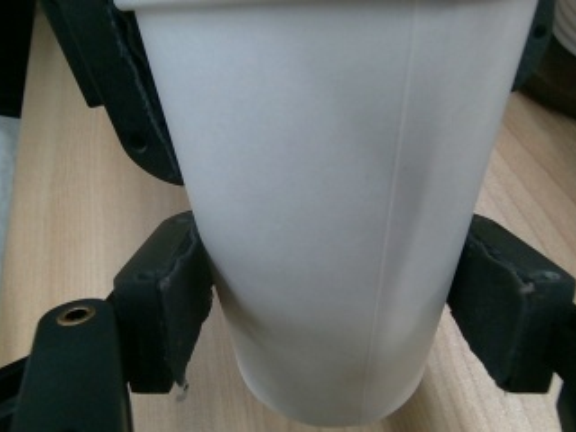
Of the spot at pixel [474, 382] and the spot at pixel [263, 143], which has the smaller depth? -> the spot at pixel [263, 143]
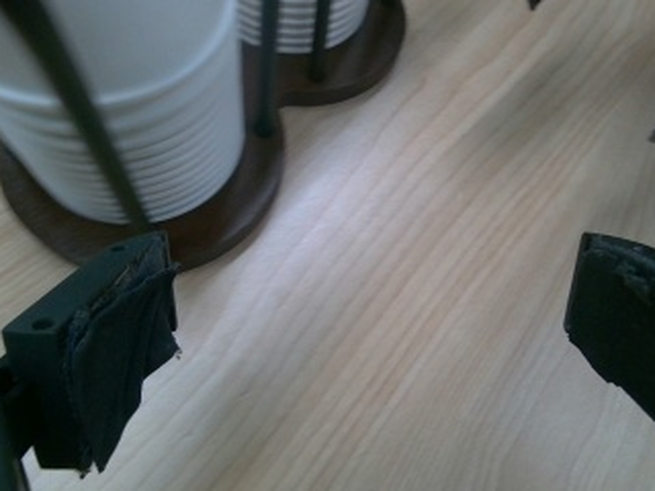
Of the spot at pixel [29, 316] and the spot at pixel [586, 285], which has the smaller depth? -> the spot at pixel [29, 316]
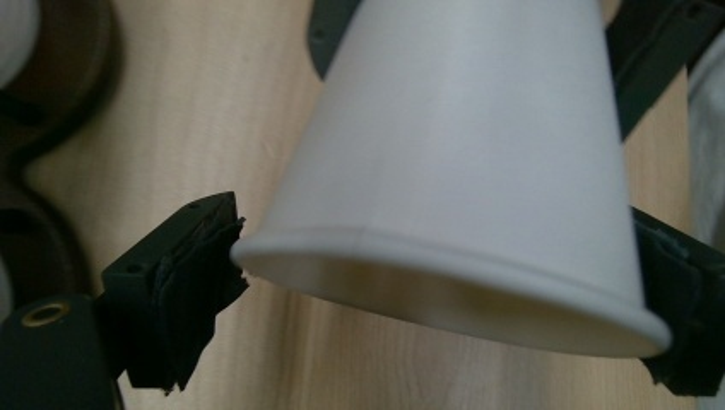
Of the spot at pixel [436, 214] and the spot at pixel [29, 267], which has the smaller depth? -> the spot at pixel [436, 214]
